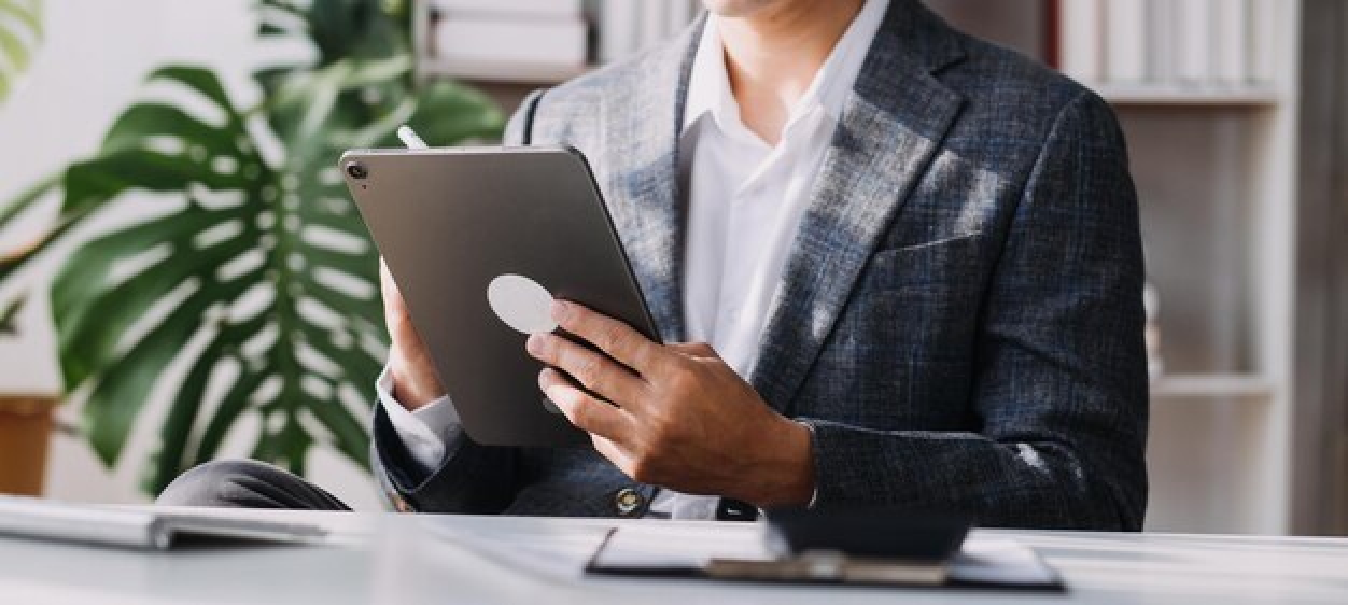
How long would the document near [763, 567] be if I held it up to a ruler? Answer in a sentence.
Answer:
The actual length of the document near [763, 567] is close to 28 centimetres.
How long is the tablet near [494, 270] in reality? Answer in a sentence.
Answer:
The estimate for the length of the tablet near [494, 270] is 24 centimetres.
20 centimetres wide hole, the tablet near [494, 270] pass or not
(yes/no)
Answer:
Yes.
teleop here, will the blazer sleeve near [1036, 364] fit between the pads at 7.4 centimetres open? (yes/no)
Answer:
No.
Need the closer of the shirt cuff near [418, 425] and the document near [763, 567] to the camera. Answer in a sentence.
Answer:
For the shirt cuff near [418, 425] versus the document near [763, 567], closer to the camera is the document.
